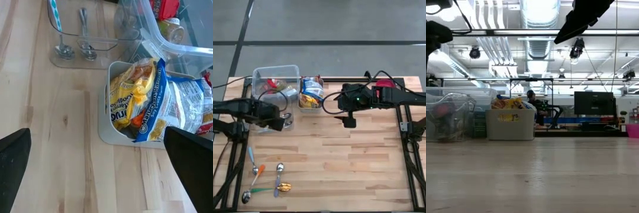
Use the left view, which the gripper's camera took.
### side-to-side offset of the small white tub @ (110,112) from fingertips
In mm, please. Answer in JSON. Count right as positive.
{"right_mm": 31}

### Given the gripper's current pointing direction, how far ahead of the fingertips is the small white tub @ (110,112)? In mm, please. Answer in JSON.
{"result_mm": 189}

